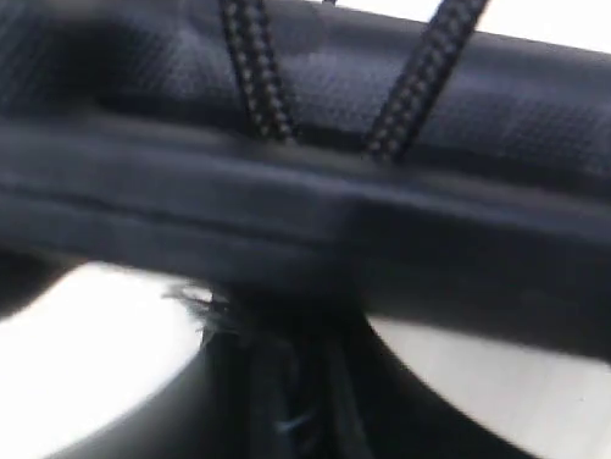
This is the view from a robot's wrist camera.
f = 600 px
The surface at (349,412) is at a depth of 2.8 in.
The distance between the lens and the surface at (168,320) is 11.4 in.
Relative to the camera, the surface at (456,451) sits at a depth of 2.5 in.
Checking the surface at (551,376) against the surface at (273,271), the one with less depth is the surface at (273,271).
